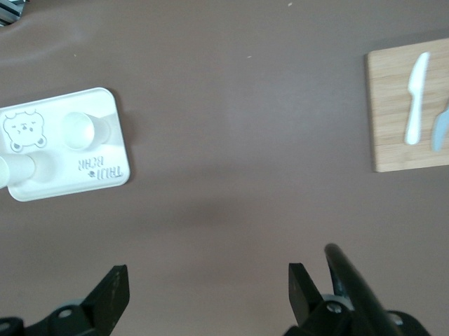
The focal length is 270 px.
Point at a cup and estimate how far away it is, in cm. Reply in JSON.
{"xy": [85, 131], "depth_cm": 57.2}
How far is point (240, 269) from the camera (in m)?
0.62
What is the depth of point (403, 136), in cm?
53.5
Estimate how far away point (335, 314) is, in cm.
9.9
